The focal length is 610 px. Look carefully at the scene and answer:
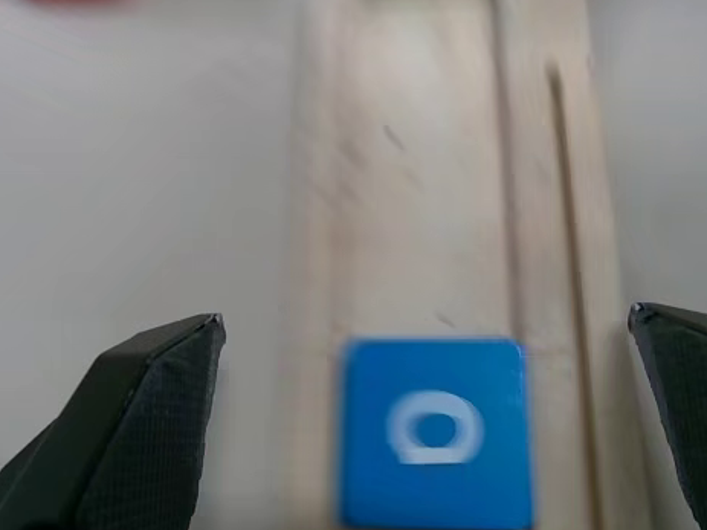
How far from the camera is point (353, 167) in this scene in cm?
12.5

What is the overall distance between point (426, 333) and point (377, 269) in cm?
1.6

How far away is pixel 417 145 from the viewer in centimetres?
12.5

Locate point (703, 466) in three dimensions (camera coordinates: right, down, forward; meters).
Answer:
(0.048, 0.027, 0.078)

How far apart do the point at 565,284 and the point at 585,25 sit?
2.40 inches

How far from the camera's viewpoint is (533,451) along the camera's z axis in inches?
3.92

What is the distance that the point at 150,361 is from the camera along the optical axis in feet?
0.247

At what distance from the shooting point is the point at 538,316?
0.108 m

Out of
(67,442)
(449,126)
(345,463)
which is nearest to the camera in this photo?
(67,442)

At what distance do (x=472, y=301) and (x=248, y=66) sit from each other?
0.246ft

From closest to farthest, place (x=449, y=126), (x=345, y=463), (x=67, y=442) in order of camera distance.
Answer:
1. (x=67, y=442)
2. (x=345, y=463)
3. (x=449, y=126)

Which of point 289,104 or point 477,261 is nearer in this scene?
point 477,261

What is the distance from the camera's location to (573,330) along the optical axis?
10.6cm

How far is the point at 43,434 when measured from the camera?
0.068 metres

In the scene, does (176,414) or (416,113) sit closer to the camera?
(176,414)

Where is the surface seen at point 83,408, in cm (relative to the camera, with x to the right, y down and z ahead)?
(-3.0, 1.6, 6.8)

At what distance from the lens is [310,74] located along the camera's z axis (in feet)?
0.448

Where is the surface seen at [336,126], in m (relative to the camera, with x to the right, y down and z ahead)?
(-0.003, -0.030, 0.130)

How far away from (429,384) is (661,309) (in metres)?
0.040

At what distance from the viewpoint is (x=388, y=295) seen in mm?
114

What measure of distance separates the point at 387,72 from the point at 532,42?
0.032 metres

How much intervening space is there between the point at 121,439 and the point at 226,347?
4.9 centimetres

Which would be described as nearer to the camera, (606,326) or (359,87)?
(606,326)
